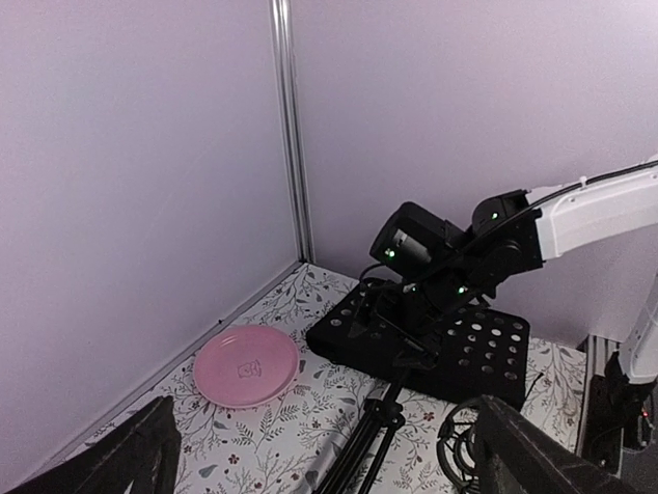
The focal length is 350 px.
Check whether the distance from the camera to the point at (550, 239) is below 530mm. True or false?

True.

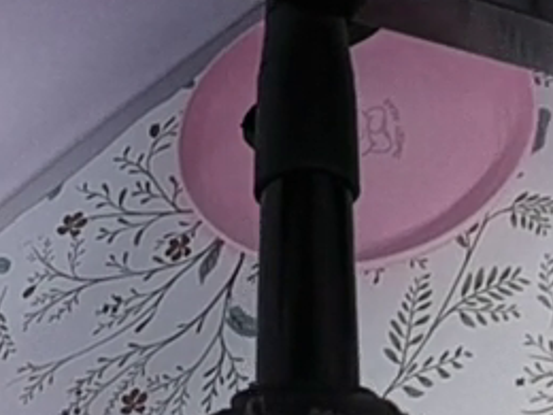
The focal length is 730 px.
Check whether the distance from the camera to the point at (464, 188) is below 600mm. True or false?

True.

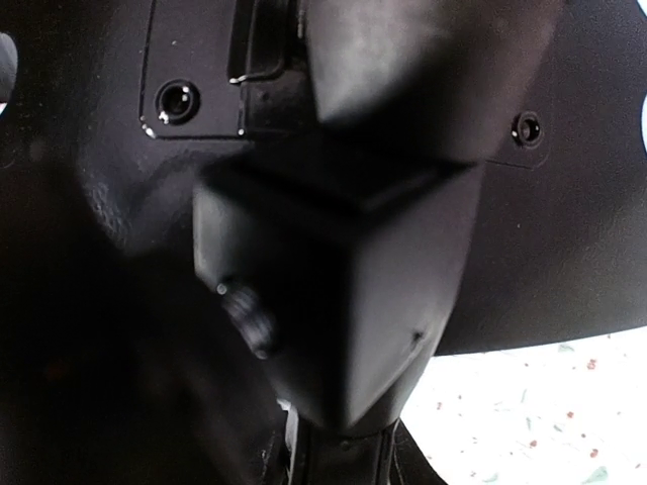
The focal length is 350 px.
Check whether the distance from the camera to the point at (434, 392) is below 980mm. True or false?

True.

